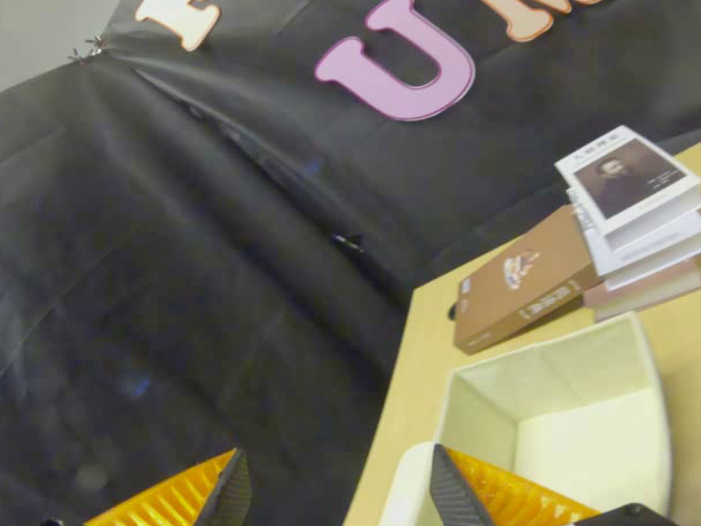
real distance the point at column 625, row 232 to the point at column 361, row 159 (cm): 64.5
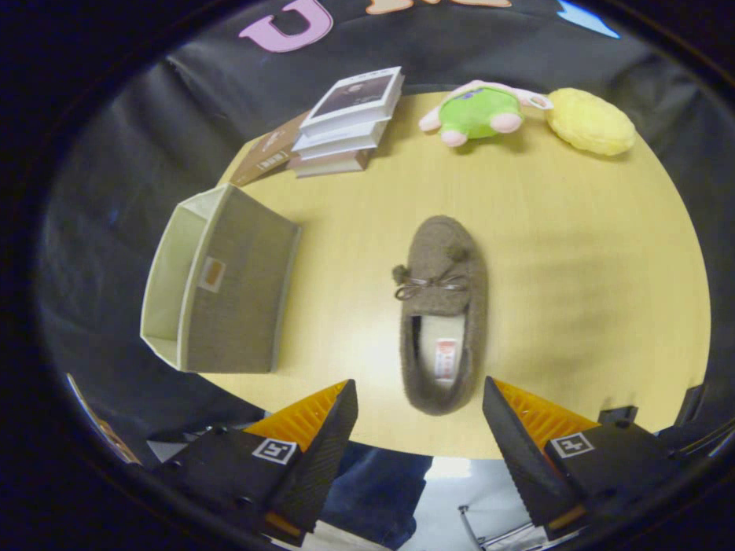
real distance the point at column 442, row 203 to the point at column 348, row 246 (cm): 15.7
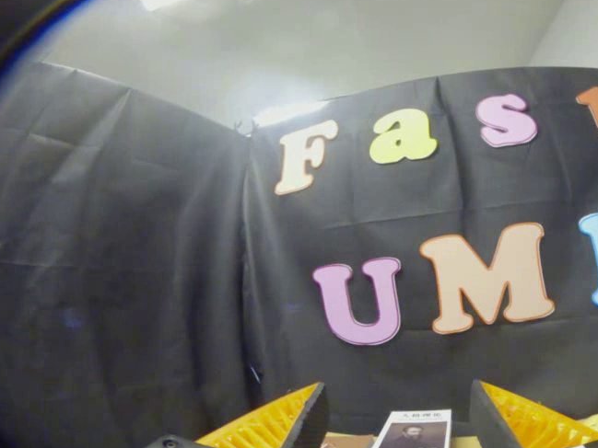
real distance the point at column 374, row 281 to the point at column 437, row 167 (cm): 46.5
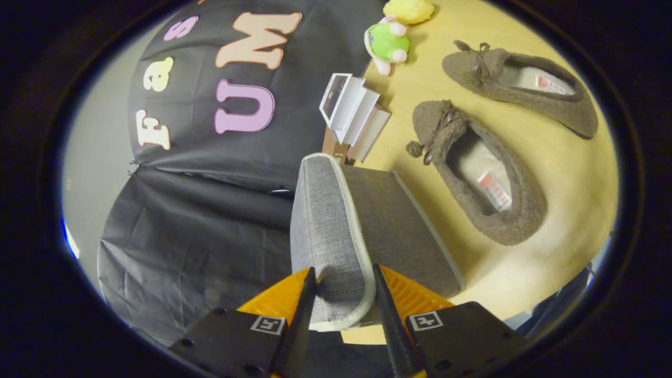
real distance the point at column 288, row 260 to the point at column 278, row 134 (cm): 68.6
